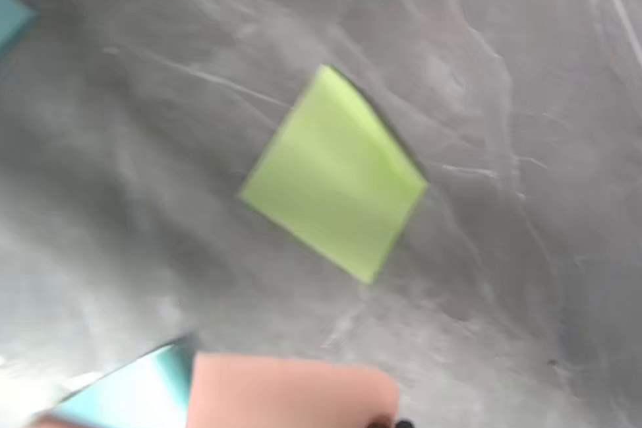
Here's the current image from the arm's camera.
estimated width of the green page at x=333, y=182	8 centimetres
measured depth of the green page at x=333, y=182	22 centimetres
